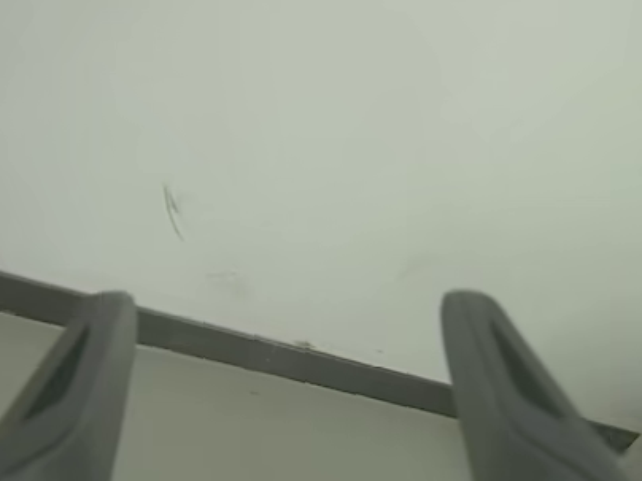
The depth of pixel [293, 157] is 742 mm.
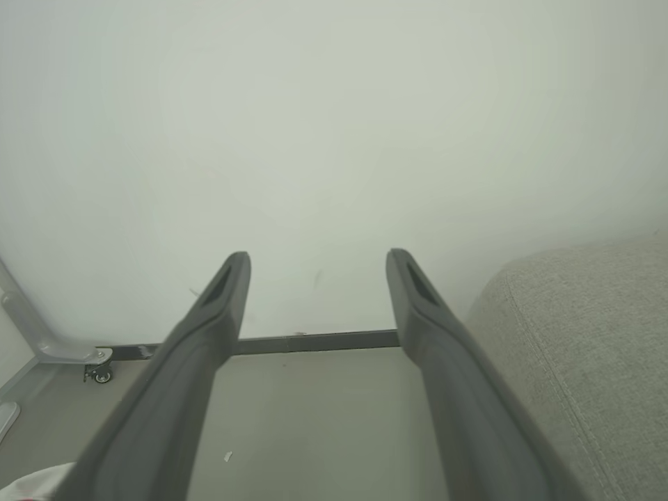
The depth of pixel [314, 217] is 592 mm.
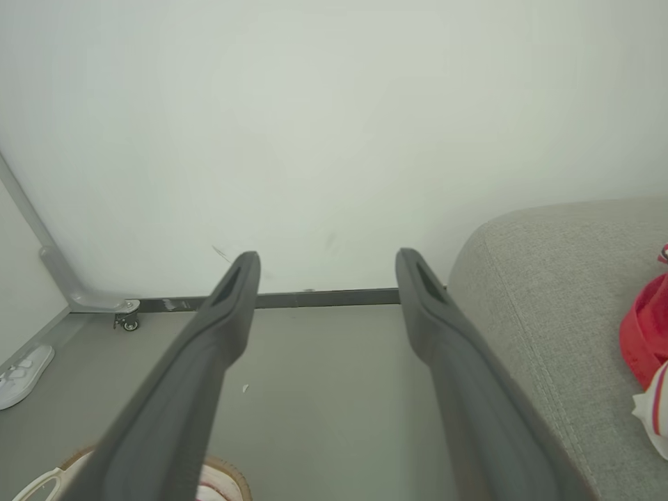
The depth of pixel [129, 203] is 736 mm.
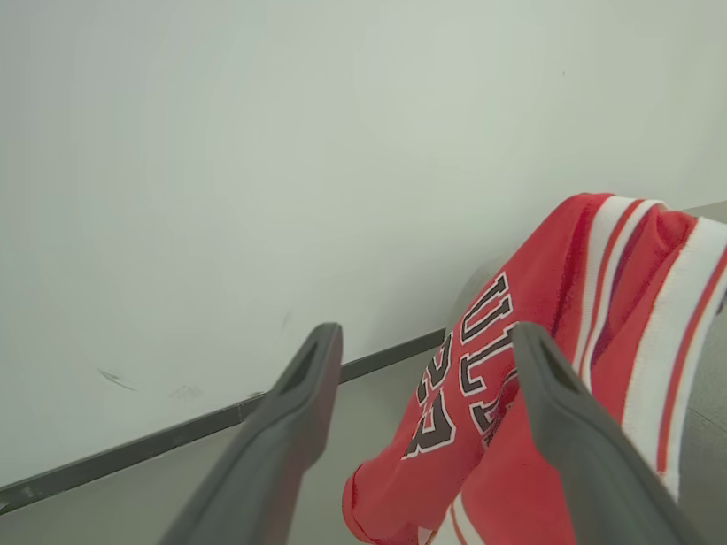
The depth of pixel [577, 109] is 869 mm.
